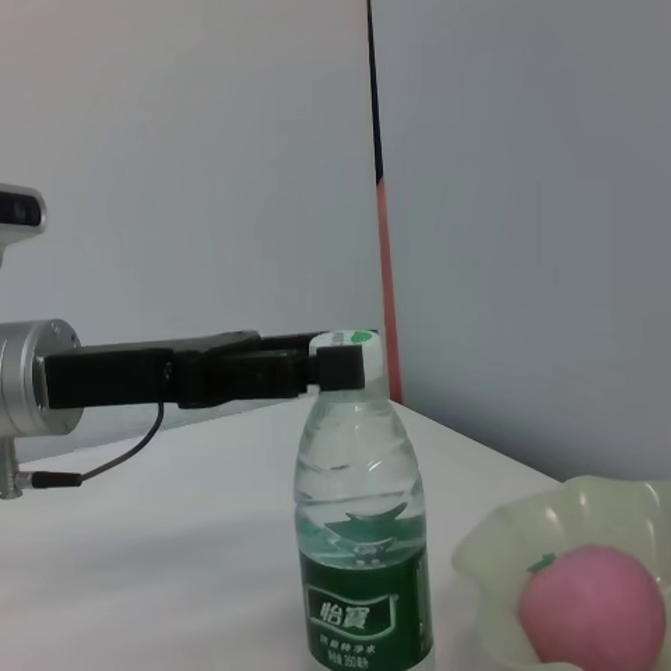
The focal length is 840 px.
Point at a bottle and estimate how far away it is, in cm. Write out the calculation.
Location: (357, 482)
Edges: (296, 506), (422, 498)
Span in pixels = sqrt((422 - 296)^2 + (506 - 498)^2) = 126 px
Physical span: about 5.5 cm
Depth = focal length * physical span / span in pixels = 840 * 5.5 / 126 = 36.7 cm
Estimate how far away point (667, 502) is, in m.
0.476
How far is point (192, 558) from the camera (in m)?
0.562
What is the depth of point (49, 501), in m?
0.676
